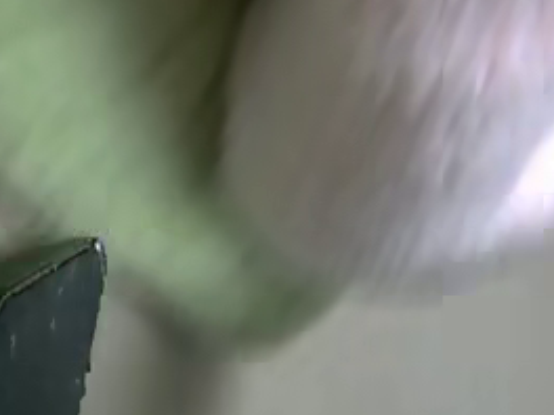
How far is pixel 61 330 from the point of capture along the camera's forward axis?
0.08 m

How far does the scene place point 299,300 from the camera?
0.452 ft

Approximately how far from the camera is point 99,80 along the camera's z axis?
0.09 meters

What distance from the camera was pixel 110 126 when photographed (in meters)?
0.10

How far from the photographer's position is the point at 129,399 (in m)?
0.11

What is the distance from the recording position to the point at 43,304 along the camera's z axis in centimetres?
8.0

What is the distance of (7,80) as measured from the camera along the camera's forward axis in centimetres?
8.5

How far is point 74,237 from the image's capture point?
9.6cm
